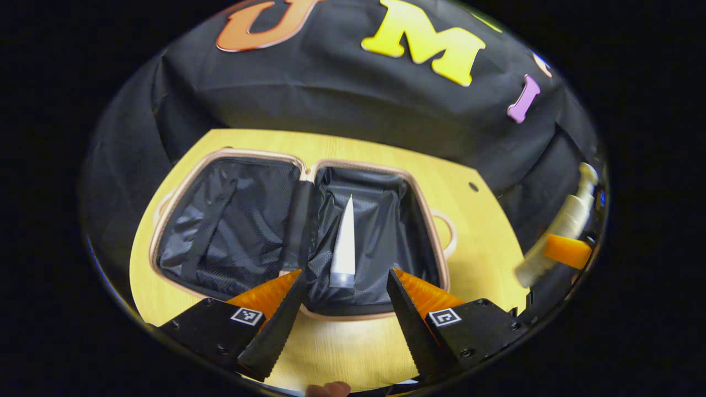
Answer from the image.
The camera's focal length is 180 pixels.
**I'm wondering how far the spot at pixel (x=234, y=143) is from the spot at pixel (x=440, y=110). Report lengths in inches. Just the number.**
25.0

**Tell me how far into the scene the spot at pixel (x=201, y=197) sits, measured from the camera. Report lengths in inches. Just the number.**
8.8

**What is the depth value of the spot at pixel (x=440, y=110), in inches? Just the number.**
17.0

